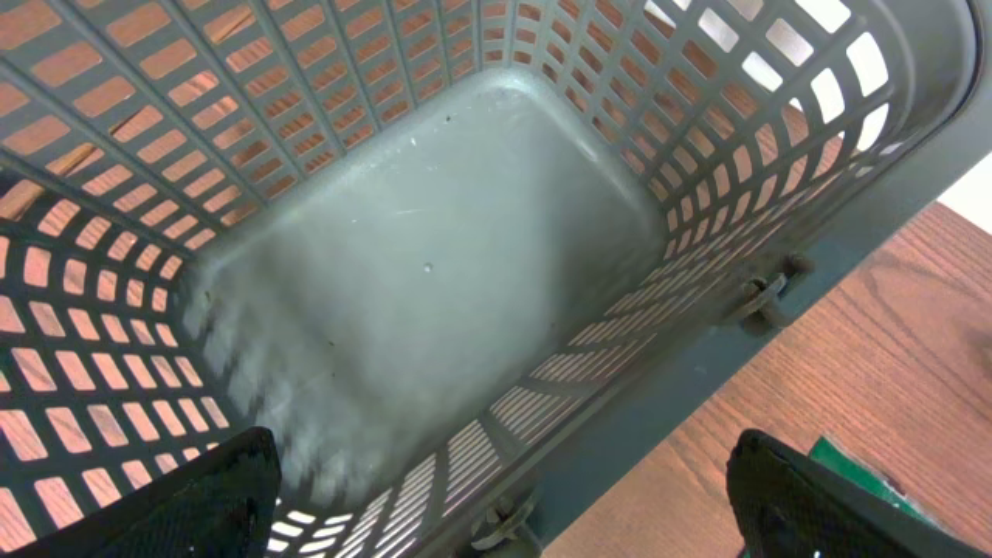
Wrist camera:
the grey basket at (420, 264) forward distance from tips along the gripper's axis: 29.5 cm
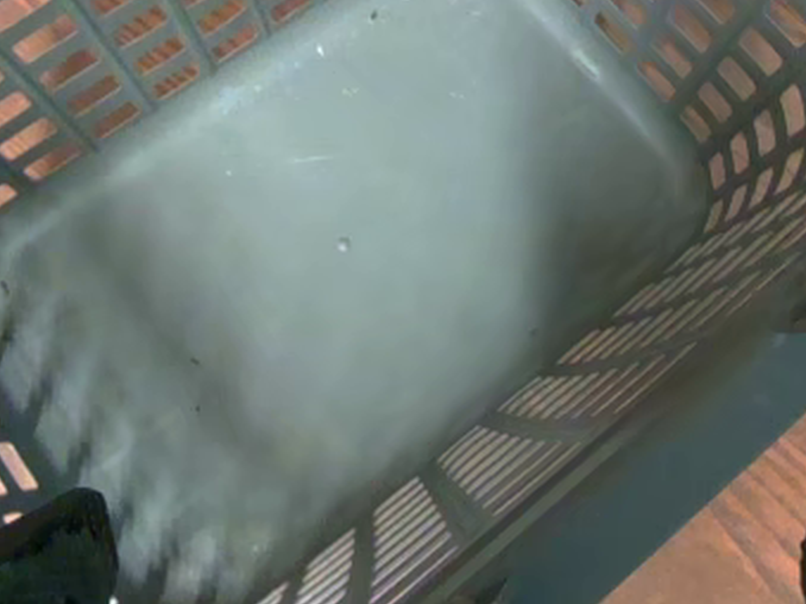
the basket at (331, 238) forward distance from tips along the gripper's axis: 29.5 cm
